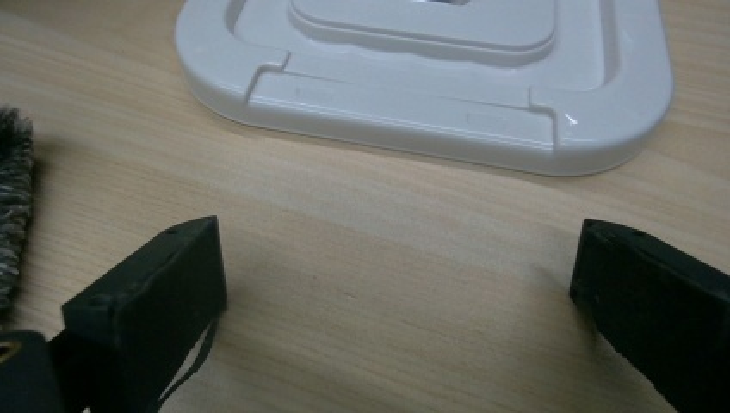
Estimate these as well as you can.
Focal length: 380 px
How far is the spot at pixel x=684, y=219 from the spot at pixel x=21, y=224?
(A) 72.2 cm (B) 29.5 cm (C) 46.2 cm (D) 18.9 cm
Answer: (D) 18.9 cm
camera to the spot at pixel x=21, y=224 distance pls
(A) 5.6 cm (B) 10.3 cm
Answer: (B) 10.3 cm
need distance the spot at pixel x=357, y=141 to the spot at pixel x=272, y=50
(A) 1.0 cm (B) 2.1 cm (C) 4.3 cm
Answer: (C) 4.3 cm
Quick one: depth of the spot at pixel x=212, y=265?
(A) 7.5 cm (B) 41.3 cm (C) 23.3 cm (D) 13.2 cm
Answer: (A) 7.5 cm
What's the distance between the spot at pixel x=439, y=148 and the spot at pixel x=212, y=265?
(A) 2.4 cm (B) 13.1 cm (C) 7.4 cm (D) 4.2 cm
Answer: (C) 7.4 cm
